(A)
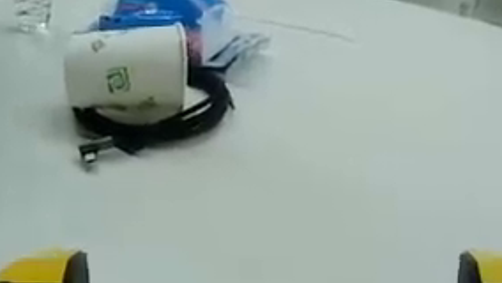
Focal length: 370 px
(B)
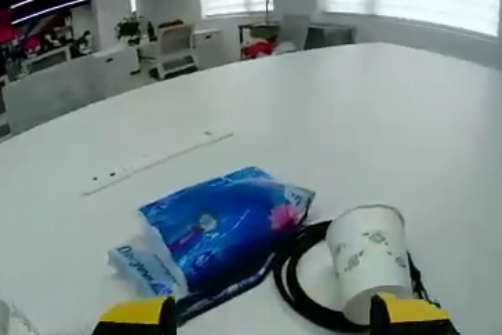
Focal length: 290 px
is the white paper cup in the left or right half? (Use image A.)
Left.
